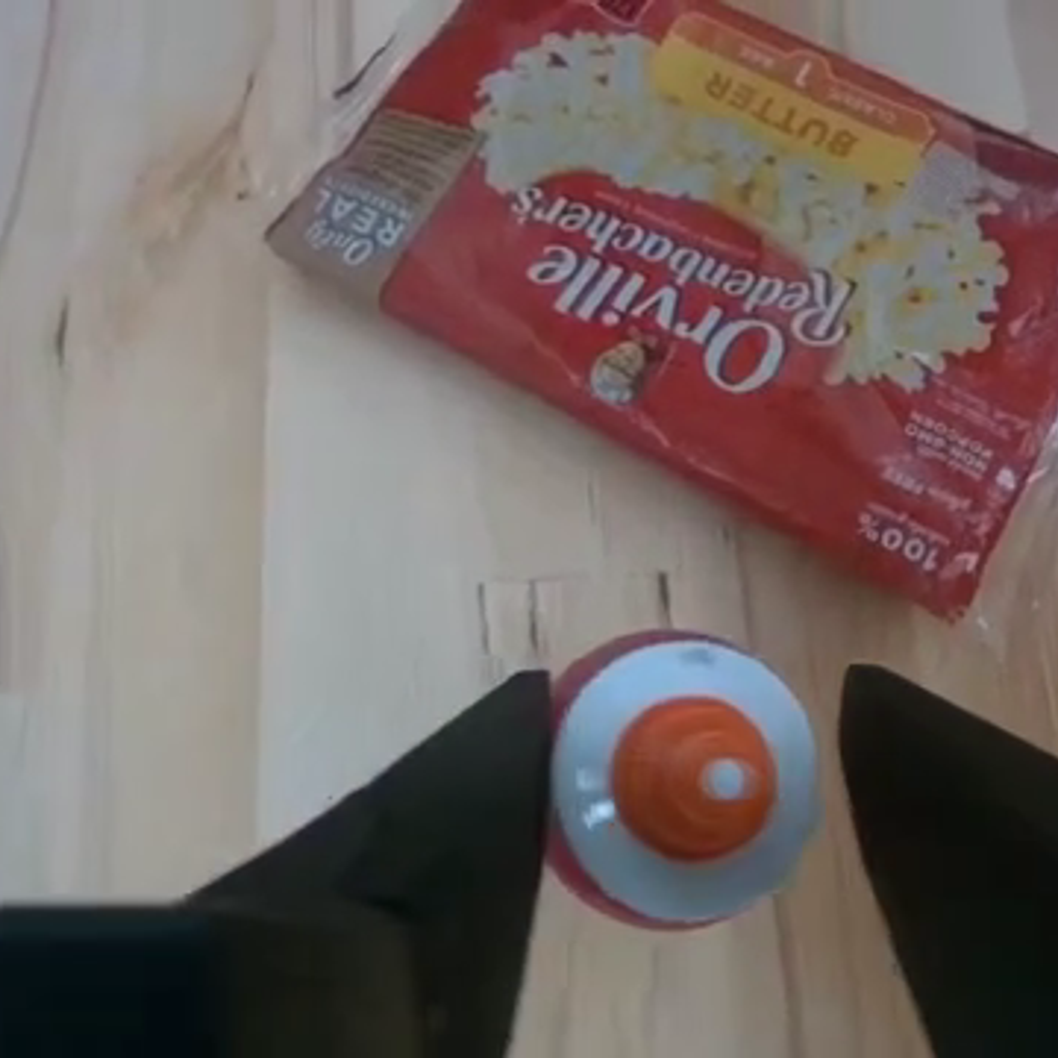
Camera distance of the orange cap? Close to 87 mm.
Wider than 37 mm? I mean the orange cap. no
